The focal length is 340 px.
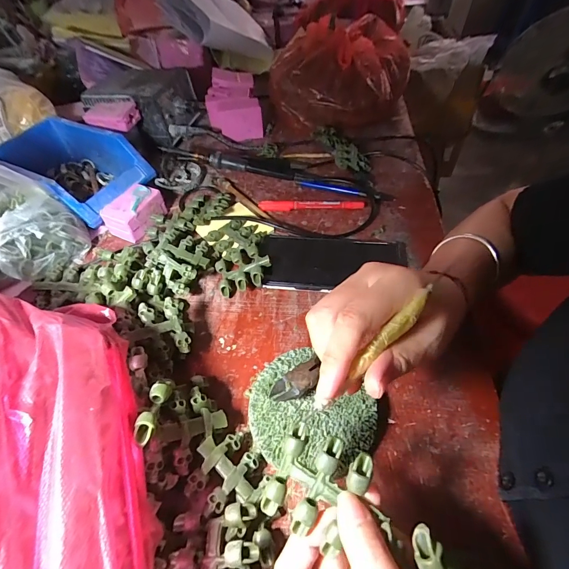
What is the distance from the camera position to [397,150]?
0.542 metres

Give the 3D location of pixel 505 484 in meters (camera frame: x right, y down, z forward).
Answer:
(0.154, 0.140, 0.237)

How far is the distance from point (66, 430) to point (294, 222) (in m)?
0.339

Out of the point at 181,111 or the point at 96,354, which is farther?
the point at 181,111

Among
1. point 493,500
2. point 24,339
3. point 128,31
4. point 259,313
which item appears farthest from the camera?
point 128,31

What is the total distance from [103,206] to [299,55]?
0.392 m

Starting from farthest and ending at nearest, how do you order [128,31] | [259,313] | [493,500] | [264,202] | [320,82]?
[128,31], [320,82], [264,202], [259,313], [493,500]

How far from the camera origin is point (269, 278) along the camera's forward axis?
37.9 cm

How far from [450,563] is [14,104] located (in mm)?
714

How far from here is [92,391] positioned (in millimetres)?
207

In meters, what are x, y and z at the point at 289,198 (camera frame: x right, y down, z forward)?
(0.008, -0.123, 0.483)

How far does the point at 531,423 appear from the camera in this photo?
23.4 cm

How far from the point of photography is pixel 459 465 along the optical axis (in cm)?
26.7

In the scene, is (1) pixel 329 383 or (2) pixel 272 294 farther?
(2) pixel 272 294

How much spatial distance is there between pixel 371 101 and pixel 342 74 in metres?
0.060

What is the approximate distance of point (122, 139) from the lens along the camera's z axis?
45.4 cm

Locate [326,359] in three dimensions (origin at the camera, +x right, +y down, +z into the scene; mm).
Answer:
(24, 44, 197)

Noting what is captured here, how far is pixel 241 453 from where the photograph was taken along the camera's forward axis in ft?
0.884

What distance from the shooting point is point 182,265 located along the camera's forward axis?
35.6cm

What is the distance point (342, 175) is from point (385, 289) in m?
0.338

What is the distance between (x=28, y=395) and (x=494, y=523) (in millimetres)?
319

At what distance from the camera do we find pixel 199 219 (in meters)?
0.433

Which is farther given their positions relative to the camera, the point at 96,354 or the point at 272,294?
the point at 272,294
